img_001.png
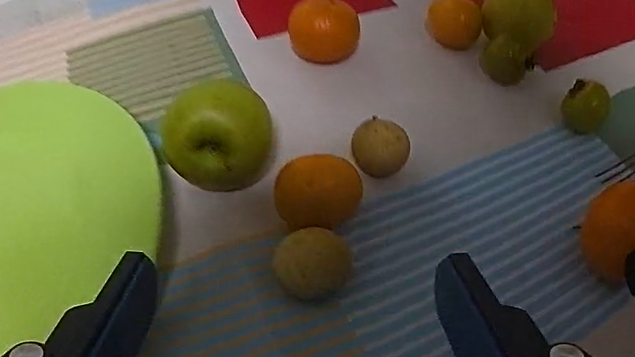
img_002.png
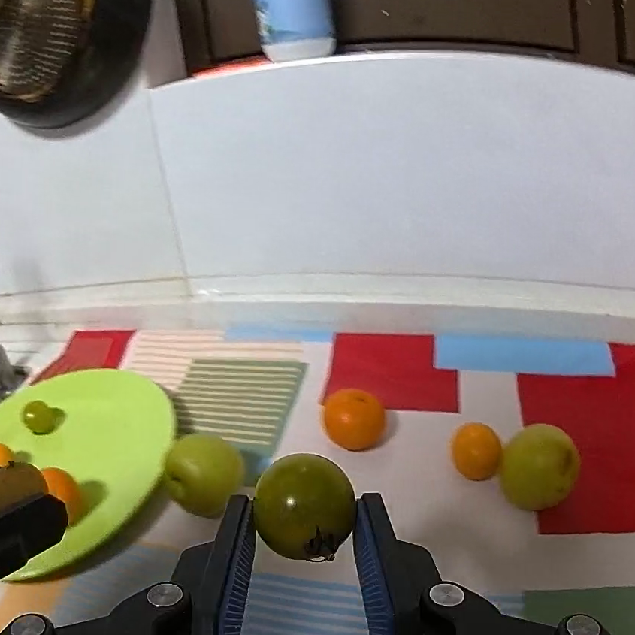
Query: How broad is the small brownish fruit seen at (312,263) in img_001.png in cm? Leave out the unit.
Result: 2.8
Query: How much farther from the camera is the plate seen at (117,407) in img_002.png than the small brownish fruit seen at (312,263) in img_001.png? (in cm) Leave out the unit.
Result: 18.9
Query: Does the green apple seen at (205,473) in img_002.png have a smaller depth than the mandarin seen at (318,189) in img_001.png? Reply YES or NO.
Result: NO
